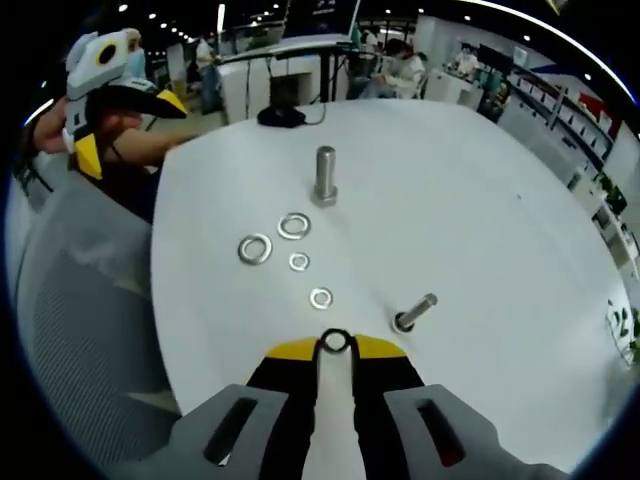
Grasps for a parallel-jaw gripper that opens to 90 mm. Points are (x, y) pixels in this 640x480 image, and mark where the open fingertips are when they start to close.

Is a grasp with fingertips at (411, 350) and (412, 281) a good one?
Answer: Yes

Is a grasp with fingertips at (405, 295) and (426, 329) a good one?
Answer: Yes

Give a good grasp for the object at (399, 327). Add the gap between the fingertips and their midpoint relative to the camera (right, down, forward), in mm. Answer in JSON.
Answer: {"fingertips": [[400, 297], [424, 330]], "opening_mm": 32, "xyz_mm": [62, 52, 142]}

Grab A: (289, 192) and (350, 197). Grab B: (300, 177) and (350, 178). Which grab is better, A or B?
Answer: B

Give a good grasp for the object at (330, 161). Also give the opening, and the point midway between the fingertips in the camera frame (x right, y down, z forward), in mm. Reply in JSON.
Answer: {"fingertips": [[310, 171], [342, 176]], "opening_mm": 36, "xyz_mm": [-2, -75, 220]}

